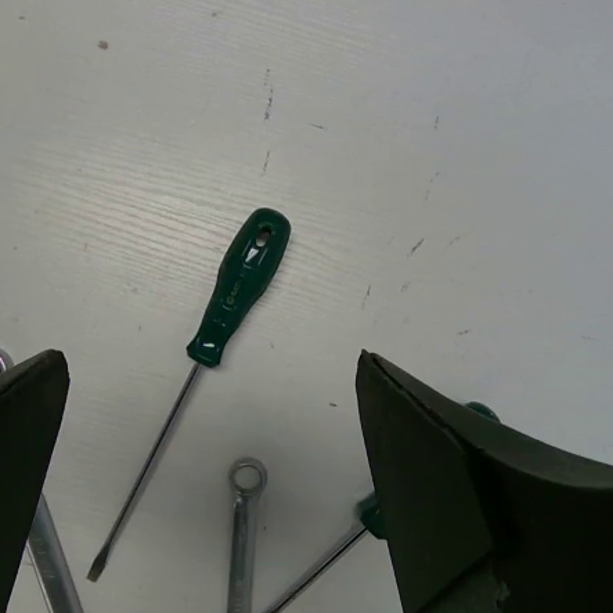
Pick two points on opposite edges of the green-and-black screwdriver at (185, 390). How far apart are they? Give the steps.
Physical size ≈ 24.8 cm
Opposite edges: (91, 580), (275, 212)
Apparent size = √((275 - 91)² + (580 - 212)²) = 411 px
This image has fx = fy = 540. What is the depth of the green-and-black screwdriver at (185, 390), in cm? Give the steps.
Distance from the camera = focal length × physical size / apparent size = 540 × 24.8 / 411 = 32.6 cm
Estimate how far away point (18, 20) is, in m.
0.342
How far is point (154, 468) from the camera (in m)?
0.330
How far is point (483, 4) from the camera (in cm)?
34.2
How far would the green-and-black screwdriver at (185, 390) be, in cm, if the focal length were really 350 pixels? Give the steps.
Distance from the camera = focal length × physical size / apparent size = 350 × 24.8 / 411 = 21.1 cm
